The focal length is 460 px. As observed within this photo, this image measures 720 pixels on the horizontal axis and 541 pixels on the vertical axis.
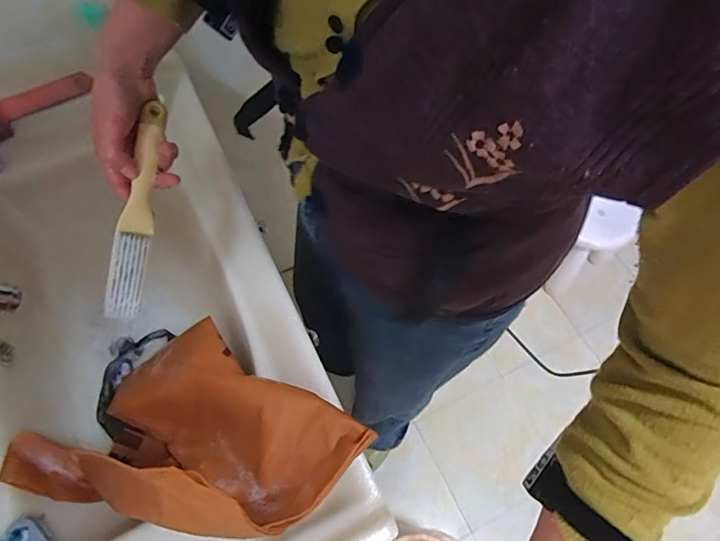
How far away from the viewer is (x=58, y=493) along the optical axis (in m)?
0.501

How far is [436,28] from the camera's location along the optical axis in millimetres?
209

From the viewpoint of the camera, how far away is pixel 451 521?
1.216 metres

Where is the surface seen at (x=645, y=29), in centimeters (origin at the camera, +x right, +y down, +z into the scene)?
(10.3, -8.7, 16.6)

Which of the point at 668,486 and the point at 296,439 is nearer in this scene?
the point at 668,486

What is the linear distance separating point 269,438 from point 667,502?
328 millimetres

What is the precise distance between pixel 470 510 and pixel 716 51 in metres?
1.309

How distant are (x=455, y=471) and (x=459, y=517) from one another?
11.4 centimetres

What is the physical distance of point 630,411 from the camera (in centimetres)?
31.5

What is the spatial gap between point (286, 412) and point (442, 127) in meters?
0.334

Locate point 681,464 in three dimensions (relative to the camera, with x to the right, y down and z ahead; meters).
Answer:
(0.204, 0.123, 0.292)

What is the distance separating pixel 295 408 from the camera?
463mm

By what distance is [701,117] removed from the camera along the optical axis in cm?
17.3

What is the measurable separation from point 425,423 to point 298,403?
3.081ft

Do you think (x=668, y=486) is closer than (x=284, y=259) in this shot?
Yes

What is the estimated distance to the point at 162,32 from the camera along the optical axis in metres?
0.473

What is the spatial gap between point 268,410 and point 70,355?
0.367 meters

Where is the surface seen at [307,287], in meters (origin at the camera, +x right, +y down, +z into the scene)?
(-0.073, 0.024, 0.643)

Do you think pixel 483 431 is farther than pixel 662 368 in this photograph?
Yes

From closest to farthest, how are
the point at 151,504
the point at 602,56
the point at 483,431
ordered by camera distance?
the point at 602,56 < the point at 151,504 < the point at 483,431

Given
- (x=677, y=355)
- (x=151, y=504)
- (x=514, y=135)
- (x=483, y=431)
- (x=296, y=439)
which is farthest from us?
(x=483, y=431)

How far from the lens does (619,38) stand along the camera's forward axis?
17.2 centimetres

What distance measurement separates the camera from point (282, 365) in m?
0.602
